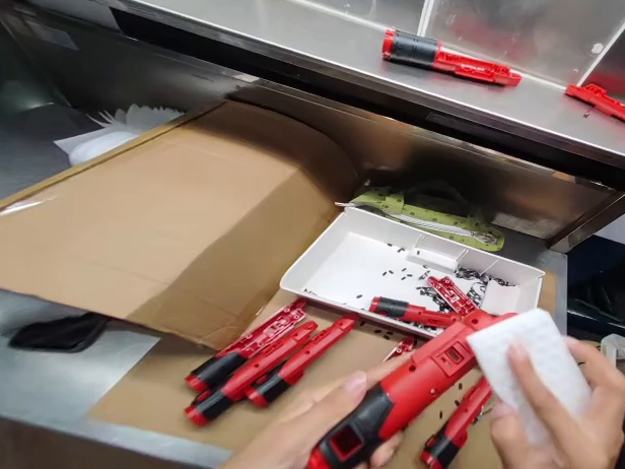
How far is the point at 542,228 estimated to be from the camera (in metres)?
0.613

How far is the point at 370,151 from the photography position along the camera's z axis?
65.5cm

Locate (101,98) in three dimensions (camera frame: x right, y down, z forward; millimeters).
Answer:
(-385, -360, 829)

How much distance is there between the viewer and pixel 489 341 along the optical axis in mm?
205

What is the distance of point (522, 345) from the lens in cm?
20.1

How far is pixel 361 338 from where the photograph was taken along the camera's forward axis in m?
0.550

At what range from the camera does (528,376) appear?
0.190 meters

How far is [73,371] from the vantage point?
1.923ft

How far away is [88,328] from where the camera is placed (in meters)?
0.602

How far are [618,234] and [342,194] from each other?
575 mm

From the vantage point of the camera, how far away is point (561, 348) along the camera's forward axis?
19.2 centimetres

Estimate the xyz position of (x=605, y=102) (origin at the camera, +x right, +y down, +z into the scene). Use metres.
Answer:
(0.329, -0.204, 0.277)

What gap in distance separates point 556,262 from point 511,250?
100 mm

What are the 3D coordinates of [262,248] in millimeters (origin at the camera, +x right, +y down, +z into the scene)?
(-65, 24, 572)
